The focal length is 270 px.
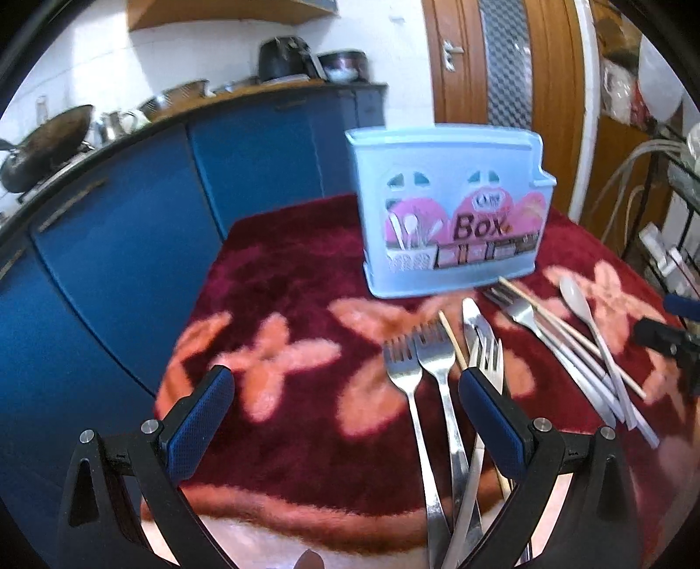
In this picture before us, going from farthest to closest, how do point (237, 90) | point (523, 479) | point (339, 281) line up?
1. point (237, 90)
2. point (339, 281)
3. point (523, 479)

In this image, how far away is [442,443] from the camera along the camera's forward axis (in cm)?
13.4

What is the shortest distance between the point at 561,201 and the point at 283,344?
169.9cm

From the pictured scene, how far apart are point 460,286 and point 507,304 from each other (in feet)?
0.17

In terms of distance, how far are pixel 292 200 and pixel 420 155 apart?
2.368 ft

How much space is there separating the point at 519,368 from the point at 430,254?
0.384 ft

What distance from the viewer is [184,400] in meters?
0.08

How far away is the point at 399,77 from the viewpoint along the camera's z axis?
1129mm

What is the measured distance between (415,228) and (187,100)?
0.72 meters

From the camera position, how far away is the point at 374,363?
187 millimetres

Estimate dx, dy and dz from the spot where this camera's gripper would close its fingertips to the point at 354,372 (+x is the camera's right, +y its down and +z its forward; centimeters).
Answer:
(0.4, 2.1, 5.2)

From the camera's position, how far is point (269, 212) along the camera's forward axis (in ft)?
1.46

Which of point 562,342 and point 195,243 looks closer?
point 562,342

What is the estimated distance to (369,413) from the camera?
0.16 meters

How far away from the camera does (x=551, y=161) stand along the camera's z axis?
1.05 m

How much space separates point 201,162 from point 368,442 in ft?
1.99

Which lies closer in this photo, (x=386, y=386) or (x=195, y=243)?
(x=386, y=386)

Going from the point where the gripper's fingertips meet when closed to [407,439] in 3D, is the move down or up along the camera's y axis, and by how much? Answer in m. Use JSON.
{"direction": "down", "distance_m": 0.052}

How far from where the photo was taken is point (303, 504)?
0.11 meters

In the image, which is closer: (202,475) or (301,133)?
(202,475)

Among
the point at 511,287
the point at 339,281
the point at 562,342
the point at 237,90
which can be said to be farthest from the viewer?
the point at 237,90

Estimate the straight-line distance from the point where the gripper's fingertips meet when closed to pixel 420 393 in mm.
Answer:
63

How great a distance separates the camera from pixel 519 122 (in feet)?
3.34

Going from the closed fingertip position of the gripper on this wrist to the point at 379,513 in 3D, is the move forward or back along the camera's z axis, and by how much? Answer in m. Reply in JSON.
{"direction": "back", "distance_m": 0.023}

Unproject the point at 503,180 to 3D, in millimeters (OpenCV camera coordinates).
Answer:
(122, -88, 174)

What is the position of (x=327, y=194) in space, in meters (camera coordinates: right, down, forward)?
(-0.082, -0.378, 0.996)

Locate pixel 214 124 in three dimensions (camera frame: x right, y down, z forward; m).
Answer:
(-0.307, -0.384, 0.471)
